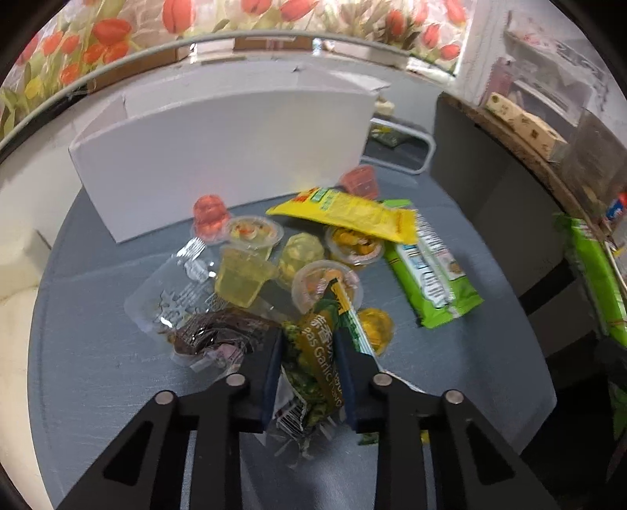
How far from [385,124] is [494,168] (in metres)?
0.965

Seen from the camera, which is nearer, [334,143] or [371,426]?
[371,426]

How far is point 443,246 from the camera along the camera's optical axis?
0.212 m

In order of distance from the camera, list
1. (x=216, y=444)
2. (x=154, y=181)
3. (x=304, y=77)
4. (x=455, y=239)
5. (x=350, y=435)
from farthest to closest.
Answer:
(x=304, y=77)
(x=455, y=239)
(x=154, y=181)
(x=350, y=435)
(x=216, y=444)

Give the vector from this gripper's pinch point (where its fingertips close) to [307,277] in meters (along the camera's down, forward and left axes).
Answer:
(-0.030, 0.033, 0.001)

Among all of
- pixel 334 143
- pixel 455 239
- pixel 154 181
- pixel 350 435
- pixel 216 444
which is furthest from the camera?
pixel 455 239

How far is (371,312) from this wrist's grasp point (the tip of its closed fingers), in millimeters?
51

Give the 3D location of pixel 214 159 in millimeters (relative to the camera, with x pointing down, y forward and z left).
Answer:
(-96, 181, 82)

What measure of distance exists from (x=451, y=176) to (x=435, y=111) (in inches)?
13.07

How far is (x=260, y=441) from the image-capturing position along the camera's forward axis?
0.123 m

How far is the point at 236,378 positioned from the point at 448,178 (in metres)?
0.991

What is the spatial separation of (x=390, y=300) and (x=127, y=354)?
0.714 ft

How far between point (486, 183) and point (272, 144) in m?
1.160

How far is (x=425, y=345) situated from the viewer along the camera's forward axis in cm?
17.2

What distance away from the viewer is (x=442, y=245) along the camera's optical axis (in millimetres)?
213

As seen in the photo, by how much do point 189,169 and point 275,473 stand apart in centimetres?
23.9

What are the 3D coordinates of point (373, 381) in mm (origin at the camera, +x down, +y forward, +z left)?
(38, 75, -22)

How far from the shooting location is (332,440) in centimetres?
12.8

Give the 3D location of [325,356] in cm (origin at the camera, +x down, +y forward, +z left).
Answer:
(4.0, 11.0, -0.8)

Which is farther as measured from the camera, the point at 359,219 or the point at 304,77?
the point at 304,77

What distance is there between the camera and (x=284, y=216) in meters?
0.232

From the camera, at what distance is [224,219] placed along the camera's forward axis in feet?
0.687

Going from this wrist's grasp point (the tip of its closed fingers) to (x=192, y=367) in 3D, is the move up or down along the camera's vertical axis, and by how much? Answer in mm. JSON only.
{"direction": "down", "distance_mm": 31}

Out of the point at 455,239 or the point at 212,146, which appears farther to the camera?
the point at 455,239

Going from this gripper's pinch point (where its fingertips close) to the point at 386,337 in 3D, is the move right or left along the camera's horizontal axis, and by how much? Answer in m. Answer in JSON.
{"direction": "right", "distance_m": 0.053}

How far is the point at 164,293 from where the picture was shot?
171 millimetres

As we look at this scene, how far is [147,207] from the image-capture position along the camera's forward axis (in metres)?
0.183
